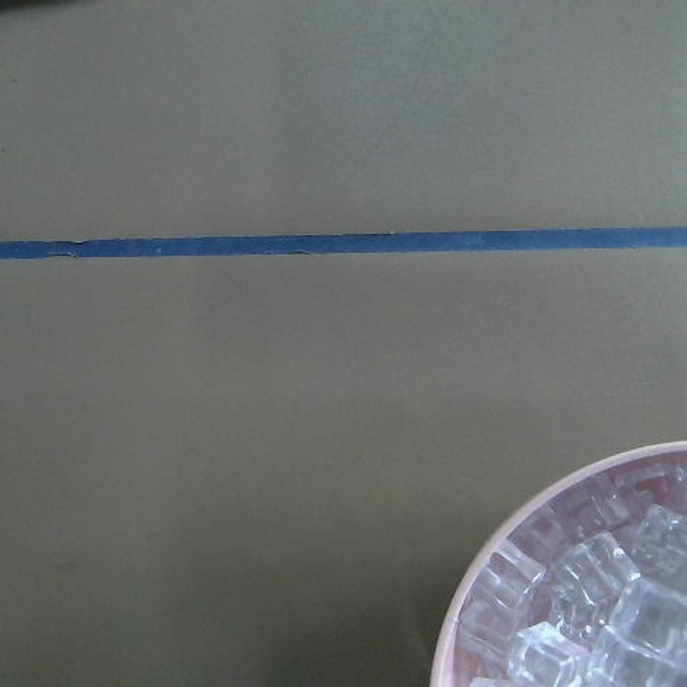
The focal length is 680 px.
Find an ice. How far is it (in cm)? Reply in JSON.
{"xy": [547, 664], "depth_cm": 27.4}
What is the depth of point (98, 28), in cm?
38.5
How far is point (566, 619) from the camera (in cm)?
27.6
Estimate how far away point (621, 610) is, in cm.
27.2
